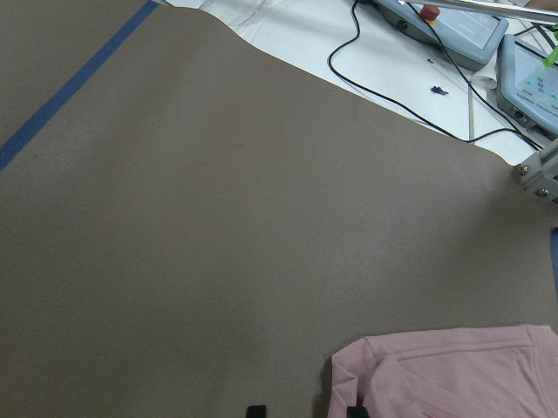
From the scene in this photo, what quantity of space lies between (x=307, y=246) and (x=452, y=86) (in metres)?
0.50

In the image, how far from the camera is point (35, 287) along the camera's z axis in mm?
203

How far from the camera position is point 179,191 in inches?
10.21

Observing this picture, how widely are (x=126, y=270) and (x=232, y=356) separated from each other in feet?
0.24

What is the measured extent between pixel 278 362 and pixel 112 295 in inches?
3.77

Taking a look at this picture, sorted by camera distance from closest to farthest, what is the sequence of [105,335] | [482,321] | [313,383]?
[105,335] → [313,383] → [482,321]

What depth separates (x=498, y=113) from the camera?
2.083 feet

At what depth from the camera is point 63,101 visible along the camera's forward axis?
0.878 ft

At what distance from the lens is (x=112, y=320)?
0.21 m

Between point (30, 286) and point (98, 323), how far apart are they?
0.125 feet

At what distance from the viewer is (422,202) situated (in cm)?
32.5

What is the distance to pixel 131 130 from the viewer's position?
27.2 centimetres

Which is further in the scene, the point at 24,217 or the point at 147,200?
the point at 147,200

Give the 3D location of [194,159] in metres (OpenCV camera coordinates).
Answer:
(-0.058, -0.035, 0.276)

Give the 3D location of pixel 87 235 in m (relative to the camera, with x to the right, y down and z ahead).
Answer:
(-0.107, 0.013, 0.225)

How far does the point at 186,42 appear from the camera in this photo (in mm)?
337

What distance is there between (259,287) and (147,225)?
7.6 centimetres

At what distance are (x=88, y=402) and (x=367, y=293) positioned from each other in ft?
0.55

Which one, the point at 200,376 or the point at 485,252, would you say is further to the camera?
the point at 485,252

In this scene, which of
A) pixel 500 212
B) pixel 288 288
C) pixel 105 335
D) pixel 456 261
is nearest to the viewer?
pixel 105 335

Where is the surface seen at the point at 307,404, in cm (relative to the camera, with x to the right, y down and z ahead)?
(1.5, 10.2, 21.5)

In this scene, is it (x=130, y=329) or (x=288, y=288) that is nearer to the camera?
(x=130, y=329)

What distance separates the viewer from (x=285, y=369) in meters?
0.22
